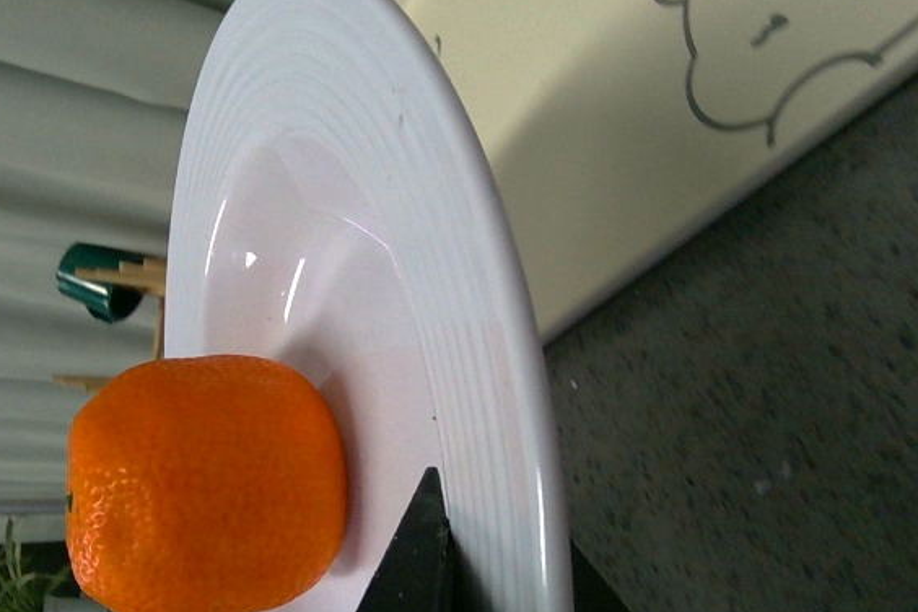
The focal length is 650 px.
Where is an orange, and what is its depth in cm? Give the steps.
Location: (209, 489)
Endpoints: (67, 492), (345, 492)
Apparent size = 345 - 67 = 278 px
True size ≈ 6.4 cm
Depth = focal length * true size / apparent size = 650 * 6.4 / 278 = 15.0 cm
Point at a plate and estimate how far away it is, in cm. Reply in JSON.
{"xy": [342, 249], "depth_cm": 16.3}
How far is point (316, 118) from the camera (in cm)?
12.8
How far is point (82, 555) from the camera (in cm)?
14.1
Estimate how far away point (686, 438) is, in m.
0.200
